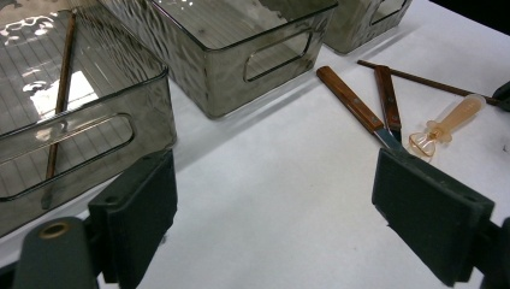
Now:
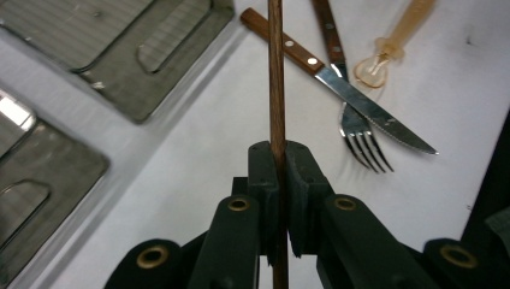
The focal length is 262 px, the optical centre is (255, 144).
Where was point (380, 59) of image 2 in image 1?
[429, 138]
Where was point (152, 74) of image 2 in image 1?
[246, 80]
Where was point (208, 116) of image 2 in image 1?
[274, 133]
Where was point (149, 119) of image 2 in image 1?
[222, 119]
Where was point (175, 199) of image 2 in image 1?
[227, 190]
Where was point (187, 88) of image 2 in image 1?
[260, 106]
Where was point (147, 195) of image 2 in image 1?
[202, 178]
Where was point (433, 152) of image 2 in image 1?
hidden
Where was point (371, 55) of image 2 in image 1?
[422, 132]
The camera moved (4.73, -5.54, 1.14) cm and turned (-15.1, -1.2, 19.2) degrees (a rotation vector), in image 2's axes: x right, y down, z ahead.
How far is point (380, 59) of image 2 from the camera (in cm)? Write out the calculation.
Same point in image 1: (429, 138)
Lens distortion: small
Without the rotation = (429, 138) rotated by (15.1, 1.2, -19.2) degrees = (425, 3)
Shift in y = 3 - 59 = -56 px
Pixels from centre = 3 - 144 = -141 px
Depth = (focal length * move down - pixels from centre * move ahead) / shift = (262 * (-5.54) - (-141) * 1.14) / (-56) = (-1451.48 - (-160.74)) / (-56) = -1290.74 / (-56) = 23.0 cm
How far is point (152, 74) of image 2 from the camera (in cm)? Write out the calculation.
Same point in image 1: (246, 80)
Lens distortion: small
Without the rotation = (246, 80) rotated by (15.1, 1.2, -19.2) degrees = (216, 8)
Shift in y = 8 - 74 = -66 px
Pixels from centre = 8 - 144 = -136 px
Depth = (focal length * move down - pixels from centre * move ahead) / shift = (262 * (-5.54) - (-136) * 1.14) / (-66) = (-1451.48 - (-155.04)) / (-66) = -1296.44 / (-66) = 19.6 cm
